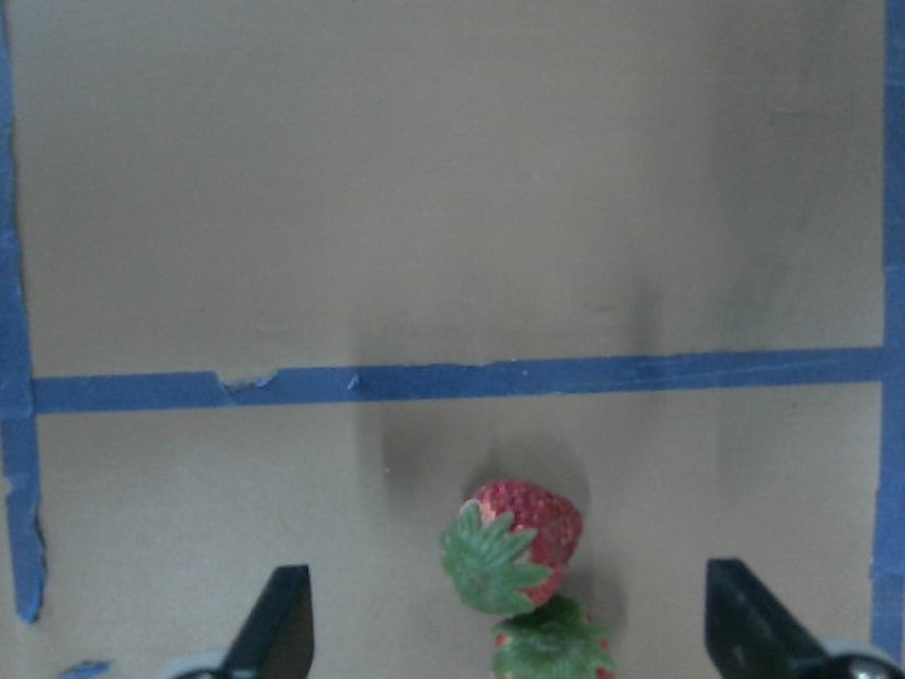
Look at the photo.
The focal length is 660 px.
Question: The distance from the gripper fingertips to the strawberry near (511, 543) is what? Use cm. Digits only.
Answer: 1.1

